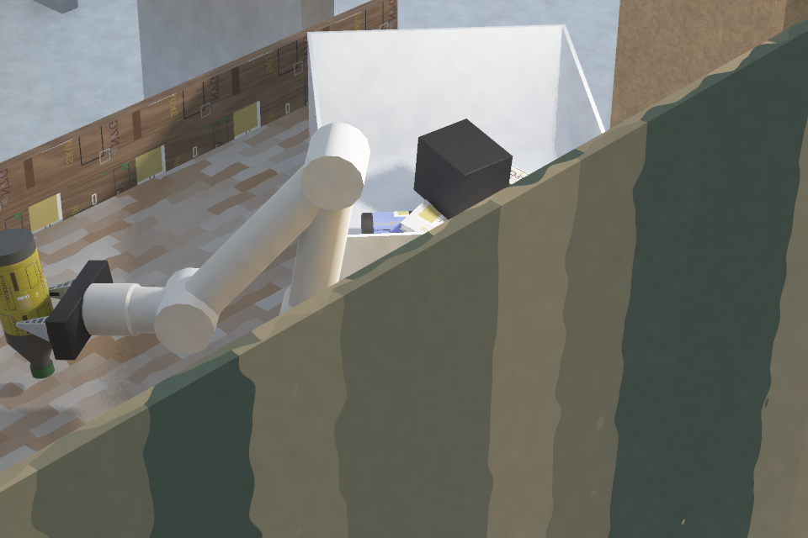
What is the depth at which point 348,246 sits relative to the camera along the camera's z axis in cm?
240.3

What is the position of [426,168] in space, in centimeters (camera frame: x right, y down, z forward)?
(3.2, -14.6, 274.5)

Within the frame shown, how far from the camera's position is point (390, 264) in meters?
1.77

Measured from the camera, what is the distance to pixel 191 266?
8.990 feet

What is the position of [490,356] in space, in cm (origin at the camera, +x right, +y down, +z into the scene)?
(9.0, 9.0, 196.0)

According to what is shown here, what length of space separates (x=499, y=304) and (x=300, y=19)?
2.50 metres

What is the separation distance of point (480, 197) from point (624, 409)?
1.898 feet

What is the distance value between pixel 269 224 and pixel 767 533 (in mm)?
916

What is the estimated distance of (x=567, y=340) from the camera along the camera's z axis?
6.786 ft

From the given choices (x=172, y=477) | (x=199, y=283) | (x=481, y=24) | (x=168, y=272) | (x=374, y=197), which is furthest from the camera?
(x=481, y=24)

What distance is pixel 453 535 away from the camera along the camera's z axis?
2045 mm

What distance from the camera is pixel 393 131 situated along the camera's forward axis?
9.830 ft

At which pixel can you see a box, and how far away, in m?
(459, 167), 2.682 m

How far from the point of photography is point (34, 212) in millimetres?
2843

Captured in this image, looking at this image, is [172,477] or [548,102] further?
[548,102]

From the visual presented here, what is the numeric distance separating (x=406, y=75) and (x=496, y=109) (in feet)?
0.52

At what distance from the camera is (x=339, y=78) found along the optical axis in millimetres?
2937

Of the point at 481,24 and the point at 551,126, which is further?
the point at 481,24
